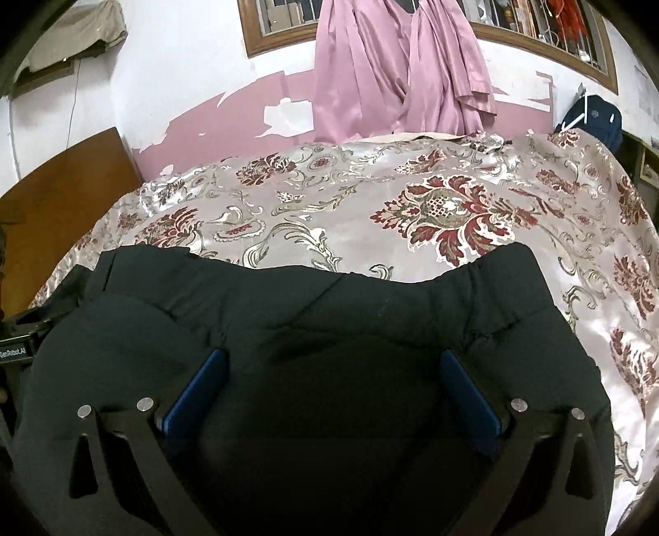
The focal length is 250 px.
Out of the point at (232,122) and the point at (397,77), the one further from the camera is the point at (232,122).
The point at (417,170) sits deeper in the scene than the point at (399,222), by 11.5 inches.
The camera sees the point at (139,121) at a depth of 34.7 inches.
